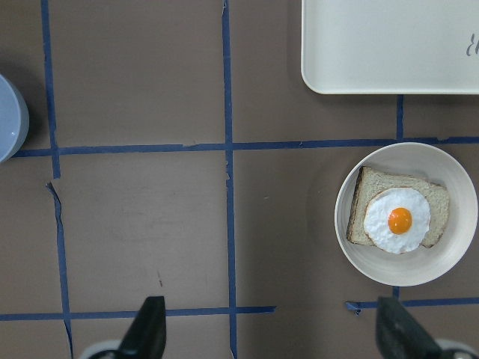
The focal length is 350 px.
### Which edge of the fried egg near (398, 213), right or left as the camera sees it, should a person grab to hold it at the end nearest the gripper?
Left.

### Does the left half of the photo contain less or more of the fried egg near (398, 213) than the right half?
Less.

